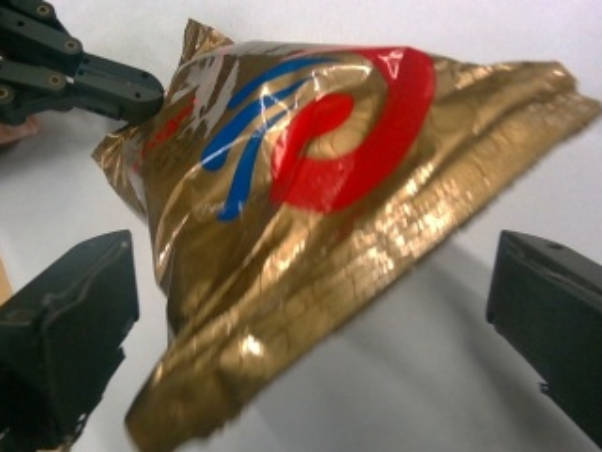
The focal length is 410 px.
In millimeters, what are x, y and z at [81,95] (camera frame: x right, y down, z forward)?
(-103, -61, 185)

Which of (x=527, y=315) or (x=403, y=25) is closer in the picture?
(x=527, y=315)

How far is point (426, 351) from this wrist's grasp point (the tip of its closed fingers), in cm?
5.0

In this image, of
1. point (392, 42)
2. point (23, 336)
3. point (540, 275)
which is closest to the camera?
point (23, 336)

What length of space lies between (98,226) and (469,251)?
16.7cm

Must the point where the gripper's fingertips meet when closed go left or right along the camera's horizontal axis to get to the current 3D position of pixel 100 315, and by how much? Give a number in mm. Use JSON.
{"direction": "left", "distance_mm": 39}

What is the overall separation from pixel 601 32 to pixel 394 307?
11.9cm

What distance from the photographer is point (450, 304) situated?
5.12 inches

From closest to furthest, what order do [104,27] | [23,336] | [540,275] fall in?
[23,336] → [540,275] → [104,27]

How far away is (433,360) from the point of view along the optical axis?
4.96 inches

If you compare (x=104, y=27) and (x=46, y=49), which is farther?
(x=104, y=27)

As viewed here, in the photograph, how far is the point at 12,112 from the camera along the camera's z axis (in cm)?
17.3

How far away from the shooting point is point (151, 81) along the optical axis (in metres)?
0.195

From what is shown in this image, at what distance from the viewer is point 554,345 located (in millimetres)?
76

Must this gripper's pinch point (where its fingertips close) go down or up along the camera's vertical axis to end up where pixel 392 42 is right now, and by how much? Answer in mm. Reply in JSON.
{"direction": "up", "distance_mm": 85}

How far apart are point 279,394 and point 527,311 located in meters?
0.085

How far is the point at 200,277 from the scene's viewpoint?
0.287ft

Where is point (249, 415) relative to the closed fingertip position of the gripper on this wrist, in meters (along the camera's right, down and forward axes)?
(-0.020, 0.058, 0.026)

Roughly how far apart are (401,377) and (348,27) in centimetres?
15.0

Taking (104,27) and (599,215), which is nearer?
(599,215)

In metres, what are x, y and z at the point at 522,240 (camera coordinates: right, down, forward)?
(0.045, 0.003, 0.087)

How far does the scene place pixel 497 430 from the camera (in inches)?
4.50

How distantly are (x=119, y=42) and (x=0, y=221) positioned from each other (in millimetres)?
131

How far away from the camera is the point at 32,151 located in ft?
0.787

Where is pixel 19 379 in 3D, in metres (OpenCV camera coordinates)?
(-0.042, 0.023, 0.058)

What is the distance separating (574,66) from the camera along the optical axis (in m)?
0.145
